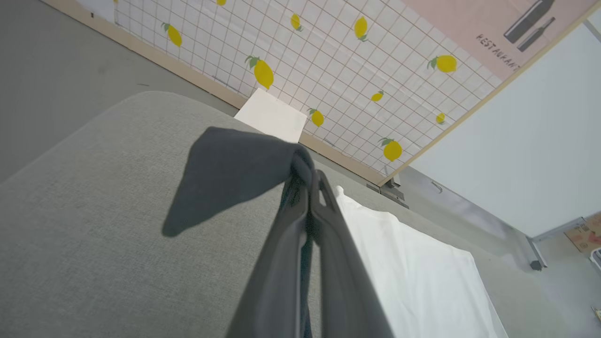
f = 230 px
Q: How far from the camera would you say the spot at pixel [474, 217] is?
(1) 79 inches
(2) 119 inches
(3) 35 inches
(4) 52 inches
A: (4)
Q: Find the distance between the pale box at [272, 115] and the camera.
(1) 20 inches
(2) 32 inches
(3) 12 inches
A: (2)
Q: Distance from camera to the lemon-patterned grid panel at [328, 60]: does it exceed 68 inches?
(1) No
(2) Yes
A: (1)
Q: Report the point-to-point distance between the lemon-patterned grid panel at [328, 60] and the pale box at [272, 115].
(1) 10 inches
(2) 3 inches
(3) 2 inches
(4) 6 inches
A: (1)
